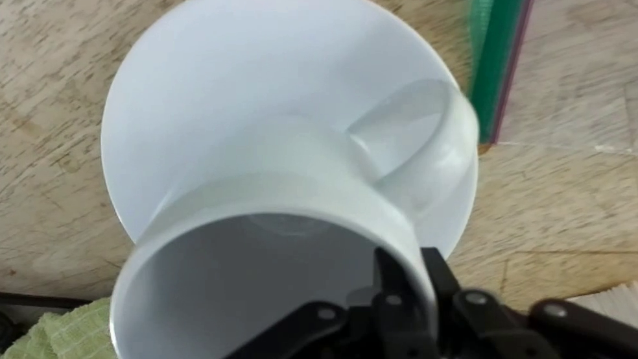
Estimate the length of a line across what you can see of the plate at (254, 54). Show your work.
True span ≈ 13.7 cm
Edge pixels: (101, 151), (386, 10)
Span in pixels = √((386 − 101)² + (151 − 10)²) = 318 px
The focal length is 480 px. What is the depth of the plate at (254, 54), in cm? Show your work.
Depth = focal length × true span ÷ span in pixels = 480 × 13.7 ÷ 318 = 20.7 cm
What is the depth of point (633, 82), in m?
0.202
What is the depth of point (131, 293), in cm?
14.2
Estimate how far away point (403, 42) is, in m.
0.186
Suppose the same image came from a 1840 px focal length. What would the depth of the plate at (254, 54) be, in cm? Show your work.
Depth = focal length × true span ÷ span in pixels = 1840 × 13.7 ÷ 318 = 79.3 cm
